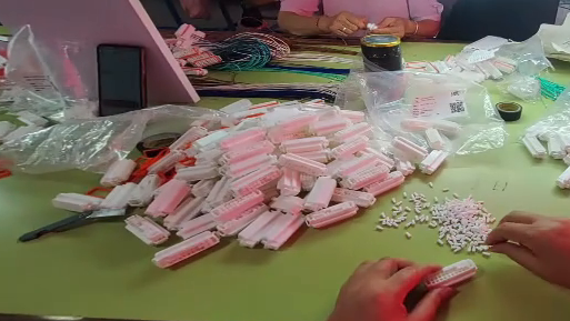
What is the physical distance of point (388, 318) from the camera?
11.45 inches

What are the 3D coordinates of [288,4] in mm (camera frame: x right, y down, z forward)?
(5, -609, 1130)

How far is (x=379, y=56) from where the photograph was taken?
563mm

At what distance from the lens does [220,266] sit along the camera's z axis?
463 mm

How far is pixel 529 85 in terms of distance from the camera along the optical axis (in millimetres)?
577

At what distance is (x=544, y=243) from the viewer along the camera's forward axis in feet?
0.860

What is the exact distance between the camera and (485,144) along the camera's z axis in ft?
1.531

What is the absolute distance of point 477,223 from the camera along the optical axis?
1.259ft

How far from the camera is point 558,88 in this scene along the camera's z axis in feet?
1.904

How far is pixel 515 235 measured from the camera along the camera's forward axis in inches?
11.38

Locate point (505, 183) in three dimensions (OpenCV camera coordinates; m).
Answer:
(0.278, 0.047, 0.426)
